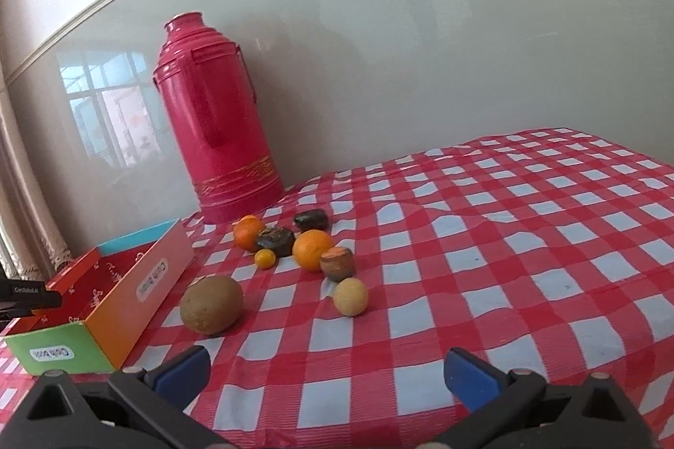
So between the brown round fruit seen at 212,304 and the pale small ball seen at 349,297, which one is the smaller item in reality?
1: the brown round fruit
2: the pale small ball
Answer: 2
In the wrist camera image, does the brown round fruit seen at 212,304 need to be moved right or left to be at the red-and-white checked cloth seen at 561,253?
1: right
2: left
Answer: 1
Direction check: does moving the pale small ball to the brown round fruit seen at 212,304 mean going left or right in the image?
1: right
2: left
Answer: 2
